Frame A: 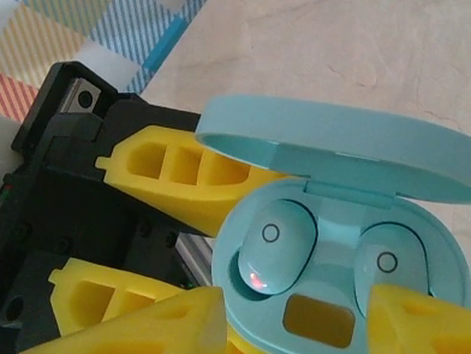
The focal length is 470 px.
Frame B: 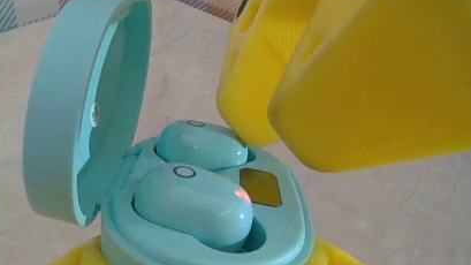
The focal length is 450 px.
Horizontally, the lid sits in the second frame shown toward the left.
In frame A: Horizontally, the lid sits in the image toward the right.
